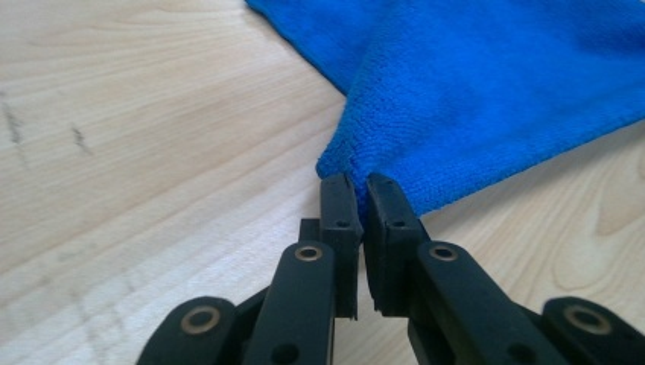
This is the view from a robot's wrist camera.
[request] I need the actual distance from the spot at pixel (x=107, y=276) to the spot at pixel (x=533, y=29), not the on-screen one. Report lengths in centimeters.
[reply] 30.1 centimeters.
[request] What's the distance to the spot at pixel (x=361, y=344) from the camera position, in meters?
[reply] 0.125 meters.
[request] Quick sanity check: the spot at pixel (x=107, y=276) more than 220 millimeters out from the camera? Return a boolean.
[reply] False
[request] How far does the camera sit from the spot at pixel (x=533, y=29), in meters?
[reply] 0.240 meters.
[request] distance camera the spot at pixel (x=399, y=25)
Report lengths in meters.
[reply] 0.205 meters.
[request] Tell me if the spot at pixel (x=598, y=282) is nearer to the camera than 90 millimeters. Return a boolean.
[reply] False
